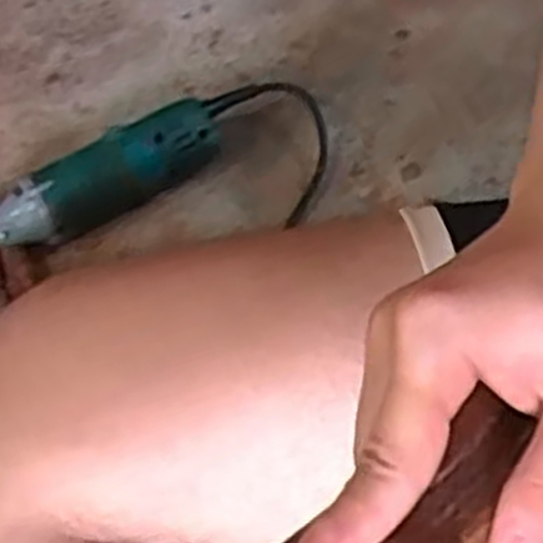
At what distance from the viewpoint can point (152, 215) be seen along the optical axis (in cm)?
70.4

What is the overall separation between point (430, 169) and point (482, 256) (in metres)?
0.436

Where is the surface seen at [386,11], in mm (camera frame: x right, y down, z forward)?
(94, -214, 816)

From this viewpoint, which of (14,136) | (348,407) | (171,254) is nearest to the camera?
(348,407)

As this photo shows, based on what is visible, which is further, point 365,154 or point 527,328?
point 365,154

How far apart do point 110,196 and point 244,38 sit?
20.5 centimetres

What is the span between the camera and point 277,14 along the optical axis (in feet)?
2.700

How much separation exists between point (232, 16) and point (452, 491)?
0.610 meters

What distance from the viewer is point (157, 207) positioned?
27.84 inches

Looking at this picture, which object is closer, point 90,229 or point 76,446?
point 76,446

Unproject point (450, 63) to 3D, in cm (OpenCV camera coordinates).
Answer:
(13.9, -16.2, 77.5)

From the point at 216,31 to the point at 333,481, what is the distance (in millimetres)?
481

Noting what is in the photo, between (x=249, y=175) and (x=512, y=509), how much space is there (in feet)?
1.616

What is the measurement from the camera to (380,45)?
79.7cm

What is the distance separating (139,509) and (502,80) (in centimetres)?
46.4

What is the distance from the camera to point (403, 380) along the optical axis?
27.6 centimetres

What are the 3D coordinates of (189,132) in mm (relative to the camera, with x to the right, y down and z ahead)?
(-58, -98, 699)

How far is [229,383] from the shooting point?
43.5 cm

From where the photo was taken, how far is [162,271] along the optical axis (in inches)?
18.61

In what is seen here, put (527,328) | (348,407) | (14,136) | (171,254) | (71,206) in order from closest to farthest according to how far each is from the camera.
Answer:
(527,328) → (348,407) → (171,254) → (71,206) → (14,136)

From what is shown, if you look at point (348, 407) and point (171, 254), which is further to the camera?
point (171, 254)

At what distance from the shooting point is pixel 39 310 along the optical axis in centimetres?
47.6

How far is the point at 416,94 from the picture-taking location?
76.3 centimetres
